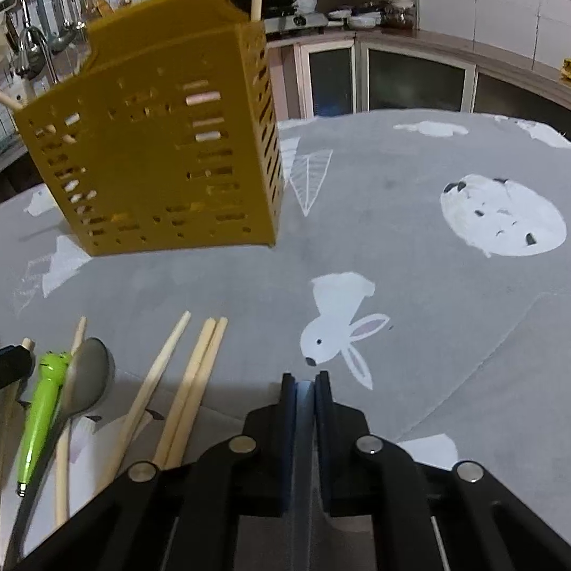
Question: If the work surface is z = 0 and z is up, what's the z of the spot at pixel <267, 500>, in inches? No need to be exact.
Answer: ~2 inches

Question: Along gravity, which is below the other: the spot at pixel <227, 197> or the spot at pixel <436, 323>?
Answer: the spot at pixel <436, 323>

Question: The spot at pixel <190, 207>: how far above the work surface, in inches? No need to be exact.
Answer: ~1 inch

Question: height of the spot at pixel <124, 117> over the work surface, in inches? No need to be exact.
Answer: ~4 inches

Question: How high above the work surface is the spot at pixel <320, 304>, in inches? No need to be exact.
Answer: ~0 inches

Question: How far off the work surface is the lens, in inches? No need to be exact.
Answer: ~5 inches

